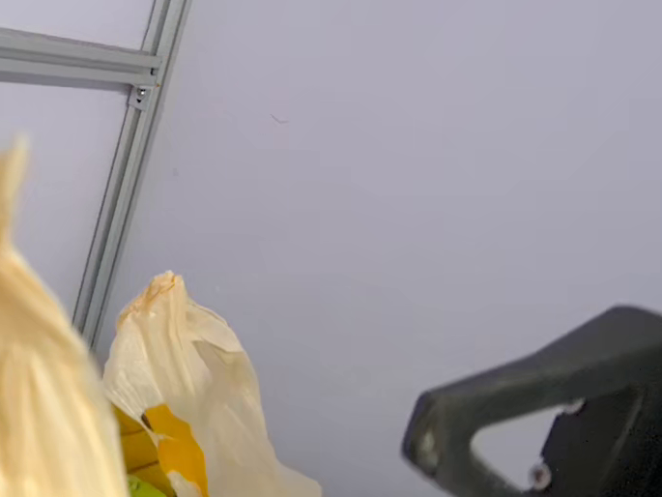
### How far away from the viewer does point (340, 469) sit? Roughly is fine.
0.76 meters

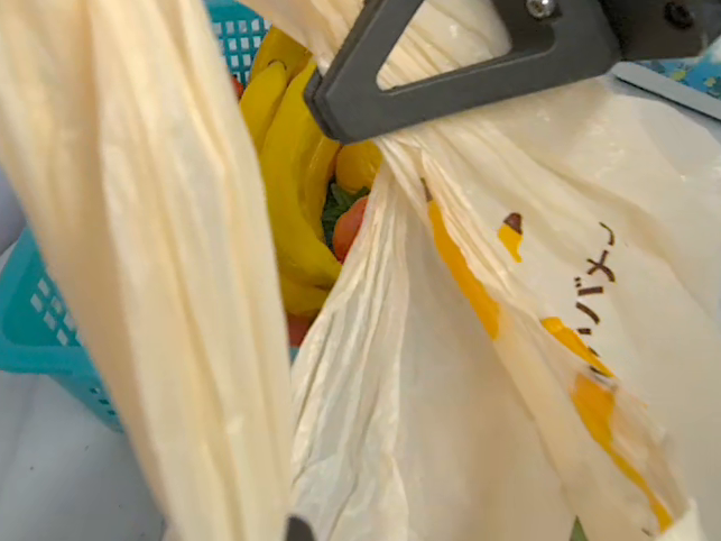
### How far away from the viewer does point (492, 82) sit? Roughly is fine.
0.20 meters

